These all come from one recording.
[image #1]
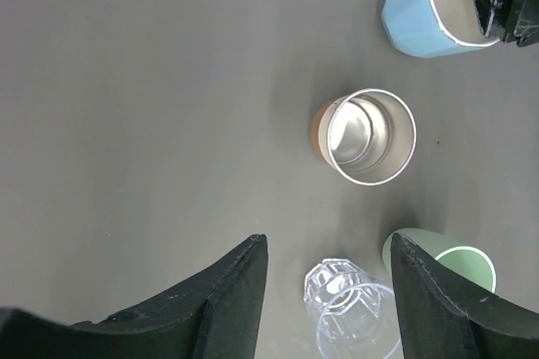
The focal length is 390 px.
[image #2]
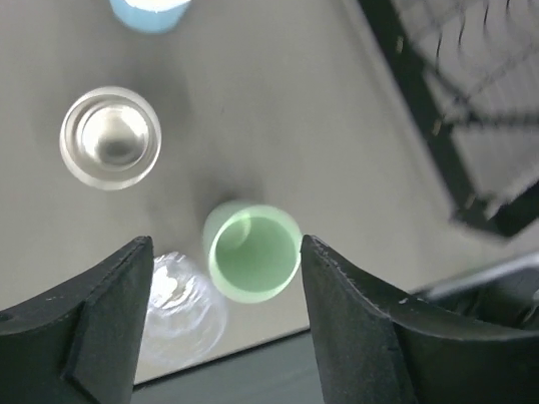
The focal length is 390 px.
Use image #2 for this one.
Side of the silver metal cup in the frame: left.
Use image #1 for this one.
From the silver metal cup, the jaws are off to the left as seen in the photo.
